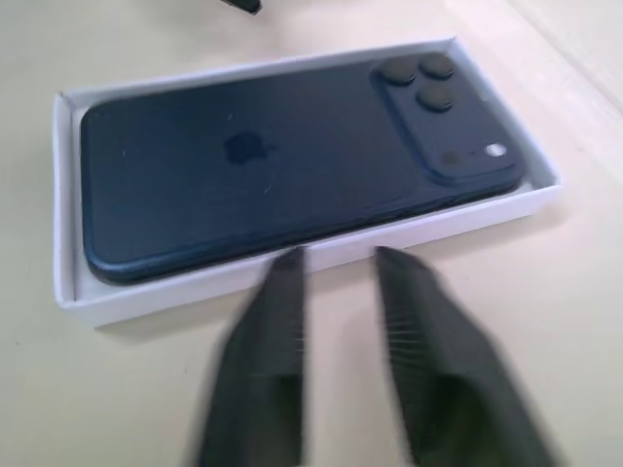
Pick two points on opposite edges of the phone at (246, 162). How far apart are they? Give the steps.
True size ≈ 15.0 cm
Endpoints: (81, 201), (486, 107)
Apparent size = √((486 − 81)² + (201 − 107)²) = 416 px
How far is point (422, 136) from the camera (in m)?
0.139
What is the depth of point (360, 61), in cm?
16.3
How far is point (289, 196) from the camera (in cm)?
11.9
